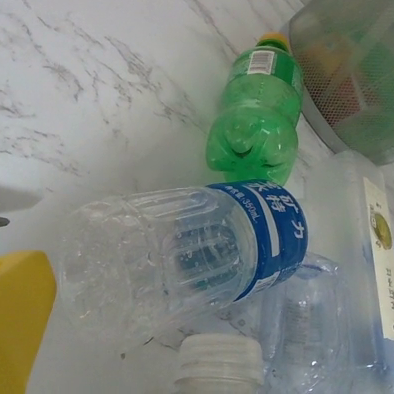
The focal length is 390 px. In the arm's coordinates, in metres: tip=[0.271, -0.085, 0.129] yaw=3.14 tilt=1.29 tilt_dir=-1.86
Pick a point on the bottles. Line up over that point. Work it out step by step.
Bottles: pixel (189, 255)
Going straight down, the gripper lands at: (49, 342)
Gap right in the picture ≈ 0.024 m
Gap up in the picture ≈ 0.030 m
Picture right, in the arm's axes = (cos(yaw), sin(yaw)) = (cos(3.14), sin(3.14)) = (-1.000, 0.002)
Picture up, in the arm's axes = (-sin(yaw), cos(yaw)) = (-0.002, -1.000)
Move = gap right · picture right + gap up · picture up = 0.024 · (-1.000, 0.002) + 0.030 · (-0.002, -1.000) = (-0.024, -0.030) m
New position = tip + move = (0.271, -0.085) + (-0.024, -0.030) = (0.247, -0.115) m
Distance to move = √((-0.024)² + (-0.030)²) = 0.038 m
Already lined up (within 0.02 m)? 0.038 ≥ 0.02, so no
